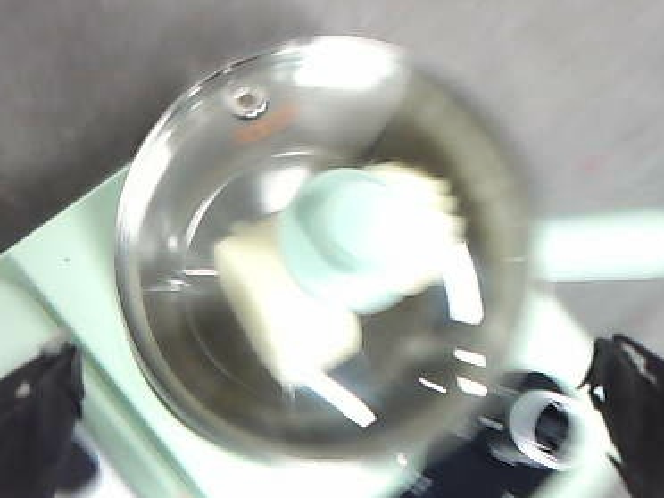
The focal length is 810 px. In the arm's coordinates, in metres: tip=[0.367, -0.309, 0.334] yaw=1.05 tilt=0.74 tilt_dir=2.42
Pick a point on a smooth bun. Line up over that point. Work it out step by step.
Smooth bun: pixel (284, 304)
Going straight down, the gripper lands at: (260, 429)
Offset right in the image ≈ 0.007 m
Offset up in the image ≈ 0.043 m
Image right, in the arm's axes = (cos(yaw), sin(yaw)) = (cos(1.05), sin(1.05)) = (0.498, 0.867)
Image up, in the arm's axes = (-sin(yaw), cos(yaw)) = (-0.867, 0.498)
Move = offset right · image right + offset up · image up = 0.007 · (0.498, 0.867) + 0.043 · (-0.867, 0.498) = (-0.034, 0.027) m
New position = tip + move = (0.367, -0.309) + (-0.034, 0.027) = (0.333, -0.282) m
Distance to move = √((-0.034)² + 0.027²) = 0.043 m
Lined up to begin with (within 0.02 m)? 0.043 ≥ 0.02, so no
